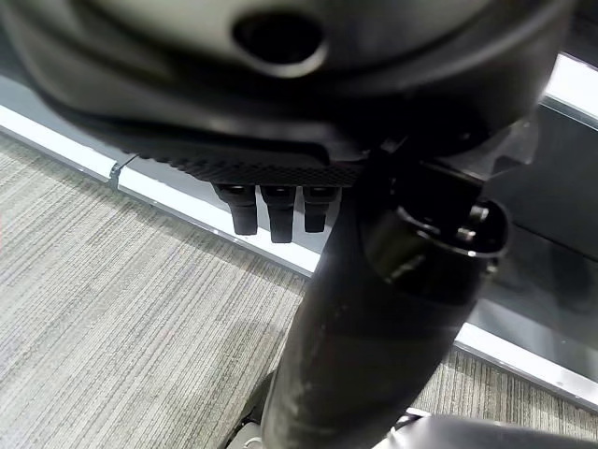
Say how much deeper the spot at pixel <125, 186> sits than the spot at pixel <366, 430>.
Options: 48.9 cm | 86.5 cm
48.9 cm

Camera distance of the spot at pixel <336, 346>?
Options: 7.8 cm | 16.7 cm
7.8 cm

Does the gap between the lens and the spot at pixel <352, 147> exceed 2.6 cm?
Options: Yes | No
Yes

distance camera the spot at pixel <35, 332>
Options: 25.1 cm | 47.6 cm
47.6 cm

